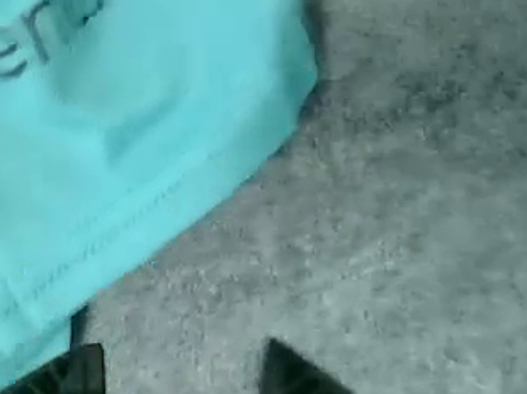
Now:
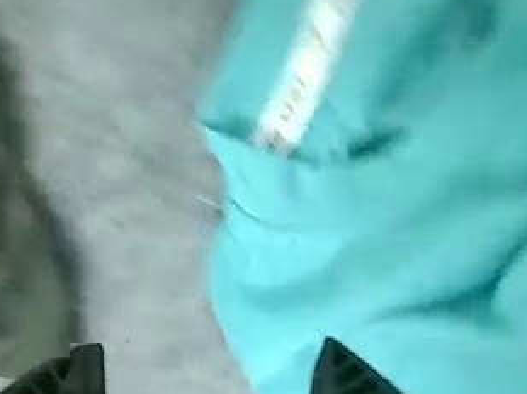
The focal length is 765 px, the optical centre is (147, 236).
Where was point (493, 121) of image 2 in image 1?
out of view
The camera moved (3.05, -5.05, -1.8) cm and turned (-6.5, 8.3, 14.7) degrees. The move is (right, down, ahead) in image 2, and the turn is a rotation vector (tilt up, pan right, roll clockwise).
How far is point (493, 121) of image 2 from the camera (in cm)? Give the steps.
Same point in image 1: out of view, so can't triangulate
Depth ≈ 20.7 cm
